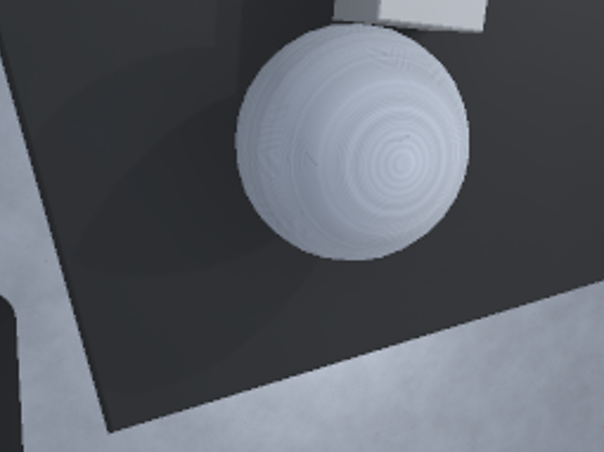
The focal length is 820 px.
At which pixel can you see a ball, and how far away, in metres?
[351,143], 0.206 metres

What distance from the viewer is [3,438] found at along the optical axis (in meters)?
0.741

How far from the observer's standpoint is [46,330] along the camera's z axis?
45.74 inches

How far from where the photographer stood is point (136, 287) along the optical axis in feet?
0.861

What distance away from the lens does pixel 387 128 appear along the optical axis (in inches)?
8.13

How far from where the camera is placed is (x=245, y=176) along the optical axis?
0.229 meters

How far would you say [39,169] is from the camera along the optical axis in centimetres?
24.5
